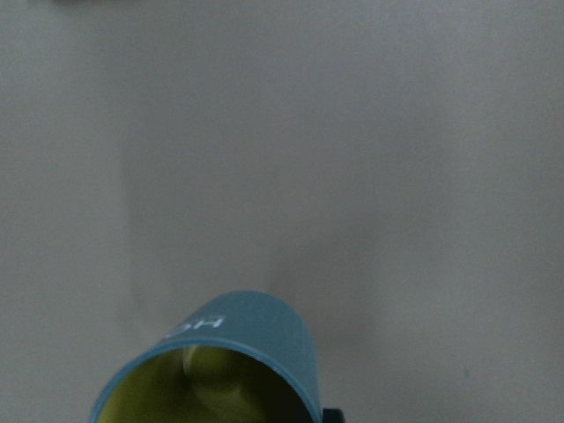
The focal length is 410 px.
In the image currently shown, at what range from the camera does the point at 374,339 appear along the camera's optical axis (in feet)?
0.827

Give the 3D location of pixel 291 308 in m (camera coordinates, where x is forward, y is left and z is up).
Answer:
(0.260, -0.005, -0.063)

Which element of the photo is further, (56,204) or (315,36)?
(56,204)

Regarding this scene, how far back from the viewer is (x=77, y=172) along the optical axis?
0.286 metres

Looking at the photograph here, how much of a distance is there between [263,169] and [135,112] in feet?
0.323

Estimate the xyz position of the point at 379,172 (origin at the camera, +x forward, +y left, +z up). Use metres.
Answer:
(0.253, -0.060, 0.024)

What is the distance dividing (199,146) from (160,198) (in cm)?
4.4

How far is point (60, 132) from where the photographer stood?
28.9 cm

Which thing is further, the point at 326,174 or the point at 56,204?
the point at 56,204

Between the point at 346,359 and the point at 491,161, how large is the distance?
0.488 ft

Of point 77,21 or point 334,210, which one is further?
point 77,21

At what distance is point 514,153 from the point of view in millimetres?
241

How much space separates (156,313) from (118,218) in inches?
2.74

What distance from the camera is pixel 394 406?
0.250m

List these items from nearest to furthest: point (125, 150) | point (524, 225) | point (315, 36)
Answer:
point (524, 225), point (315, 36), point (125, 150)

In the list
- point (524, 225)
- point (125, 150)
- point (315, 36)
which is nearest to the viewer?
point (524, 225)

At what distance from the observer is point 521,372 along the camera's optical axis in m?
0.238

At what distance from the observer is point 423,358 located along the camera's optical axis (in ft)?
0.811

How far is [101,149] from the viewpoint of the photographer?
0.284m

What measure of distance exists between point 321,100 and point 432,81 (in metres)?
0.068

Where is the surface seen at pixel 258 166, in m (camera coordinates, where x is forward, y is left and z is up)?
(0.265, 0.016, 0.029)

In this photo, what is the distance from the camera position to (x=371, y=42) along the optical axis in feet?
0.835

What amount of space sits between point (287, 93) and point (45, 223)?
0.636 feet
